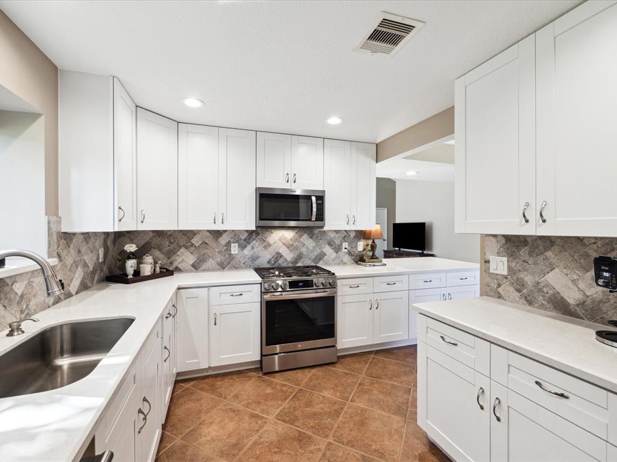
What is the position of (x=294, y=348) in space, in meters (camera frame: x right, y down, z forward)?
(-0.14, 1.15, 2.78)

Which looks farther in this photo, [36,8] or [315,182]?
[315,182]

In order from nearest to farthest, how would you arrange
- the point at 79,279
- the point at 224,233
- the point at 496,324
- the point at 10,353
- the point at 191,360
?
1. the point at 10,353
2. the point at 496,324
3. the point at 79,279
4. the point at 191,360
5. the point at 224,233

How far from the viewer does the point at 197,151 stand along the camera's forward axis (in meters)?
2.84

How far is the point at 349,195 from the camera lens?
3.48 metres

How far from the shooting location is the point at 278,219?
10.1 feet

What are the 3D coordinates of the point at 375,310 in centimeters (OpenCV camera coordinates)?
(72, 86, 315)

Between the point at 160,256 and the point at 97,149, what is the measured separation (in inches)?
54.8

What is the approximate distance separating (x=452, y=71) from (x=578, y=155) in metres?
0.95

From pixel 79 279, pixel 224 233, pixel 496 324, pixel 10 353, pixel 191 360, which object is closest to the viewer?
pixel 10 353

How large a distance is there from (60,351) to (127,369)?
70cm

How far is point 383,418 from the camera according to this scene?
6.98ft

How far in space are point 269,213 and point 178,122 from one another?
4.19 feet

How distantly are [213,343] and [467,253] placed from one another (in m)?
5.00

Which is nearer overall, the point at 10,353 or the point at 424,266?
the point at 10,353

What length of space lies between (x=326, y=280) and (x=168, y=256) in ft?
5.55

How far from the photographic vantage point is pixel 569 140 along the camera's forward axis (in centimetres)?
140

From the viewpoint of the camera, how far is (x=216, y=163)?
9.56 ft

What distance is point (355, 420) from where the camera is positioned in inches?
82.4

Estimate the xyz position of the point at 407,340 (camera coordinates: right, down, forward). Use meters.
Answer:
(1.15, 1.29, 3.44)

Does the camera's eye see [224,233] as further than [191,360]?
Yes

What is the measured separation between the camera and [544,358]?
3.94 ft

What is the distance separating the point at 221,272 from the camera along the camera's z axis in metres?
3.04
